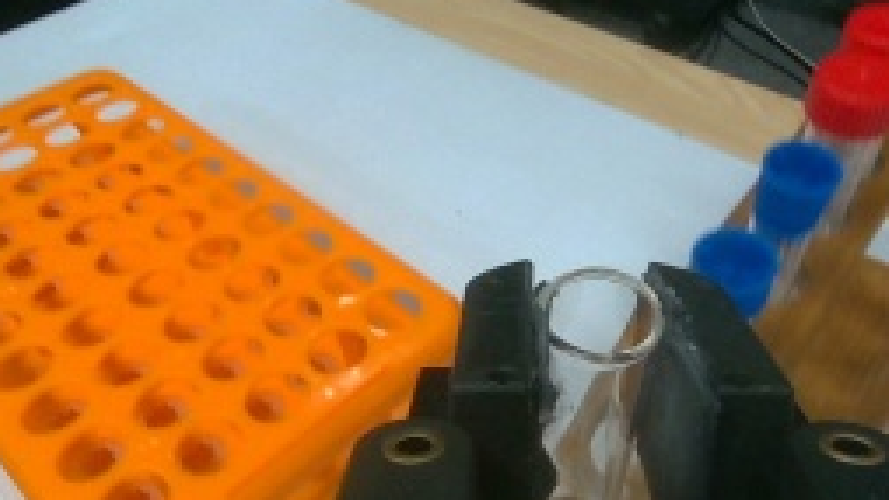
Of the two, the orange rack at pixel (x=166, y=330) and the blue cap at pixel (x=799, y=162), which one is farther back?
orange rack
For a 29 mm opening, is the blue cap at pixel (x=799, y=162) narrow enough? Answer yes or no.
yes
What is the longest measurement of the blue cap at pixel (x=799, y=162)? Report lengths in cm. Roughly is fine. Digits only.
2
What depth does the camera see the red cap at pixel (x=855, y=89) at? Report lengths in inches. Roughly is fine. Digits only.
7
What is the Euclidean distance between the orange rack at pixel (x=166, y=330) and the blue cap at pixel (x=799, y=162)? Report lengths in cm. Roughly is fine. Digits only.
19
